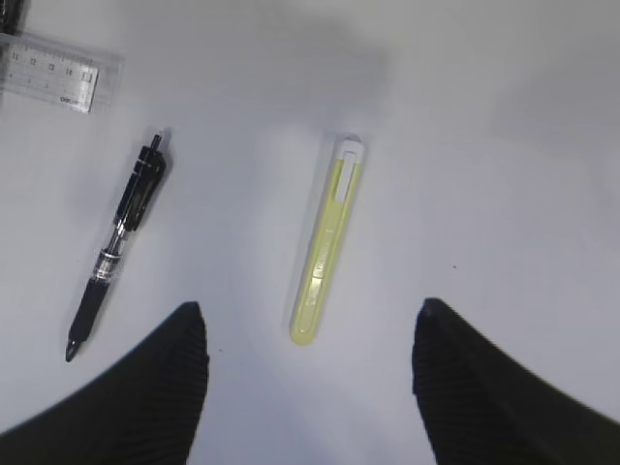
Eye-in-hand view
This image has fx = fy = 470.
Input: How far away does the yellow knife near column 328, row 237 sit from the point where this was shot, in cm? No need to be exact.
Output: About 28 centimetres.
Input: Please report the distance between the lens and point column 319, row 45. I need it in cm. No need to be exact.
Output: About 27 centimetres.
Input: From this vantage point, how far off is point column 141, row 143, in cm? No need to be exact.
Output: About 28 centimetres.
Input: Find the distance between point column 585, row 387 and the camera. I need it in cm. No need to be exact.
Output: About 31 centimetres.
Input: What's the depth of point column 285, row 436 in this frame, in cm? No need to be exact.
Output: About 31 centimetres.
